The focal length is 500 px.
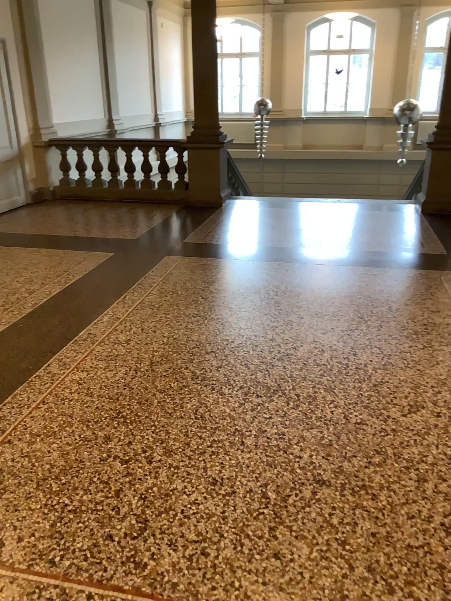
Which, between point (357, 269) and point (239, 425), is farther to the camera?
point (357, 269)

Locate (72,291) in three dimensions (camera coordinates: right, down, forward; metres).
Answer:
(-1.25, -0.02, 4.10)

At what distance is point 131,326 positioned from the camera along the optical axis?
3455 millimetres

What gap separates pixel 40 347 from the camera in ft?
10.5

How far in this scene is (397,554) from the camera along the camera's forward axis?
1.72 metres

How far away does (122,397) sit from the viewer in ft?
8.69

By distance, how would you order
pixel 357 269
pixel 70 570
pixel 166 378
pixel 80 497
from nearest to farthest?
pixel 70 570 < pixel 80 497 < pixel 166 378 < pixel 357 269

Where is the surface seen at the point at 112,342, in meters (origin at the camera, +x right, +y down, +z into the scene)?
(-0.72, 0.32, 3.23)

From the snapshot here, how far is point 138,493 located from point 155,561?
1.10 ft

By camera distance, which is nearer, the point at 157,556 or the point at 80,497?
the point at 157,556

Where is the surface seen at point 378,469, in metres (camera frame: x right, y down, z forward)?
(0.65, 0.74, 2.11)

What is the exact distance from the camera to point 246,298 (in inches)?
154

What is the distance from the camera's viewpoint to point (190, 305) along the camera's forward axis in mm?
3793

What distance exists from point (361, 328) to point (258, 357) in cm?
82

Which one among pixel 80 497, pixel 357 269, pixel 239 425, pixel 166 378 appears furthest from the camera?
pixel 357 269

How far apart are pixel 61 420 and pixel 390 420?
5.29 ft

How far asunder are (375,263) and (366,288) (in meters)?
0.69

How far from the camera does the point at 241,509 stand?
191cm

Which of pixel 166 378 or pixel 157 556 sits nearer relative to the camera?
pixel 157 556

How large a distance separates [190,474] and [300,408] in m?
0.71

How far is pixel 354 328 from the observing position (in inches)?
134

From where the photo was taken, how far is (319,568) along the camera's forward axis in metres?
1.67

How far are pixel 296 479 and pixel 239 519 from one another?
1.04 feet
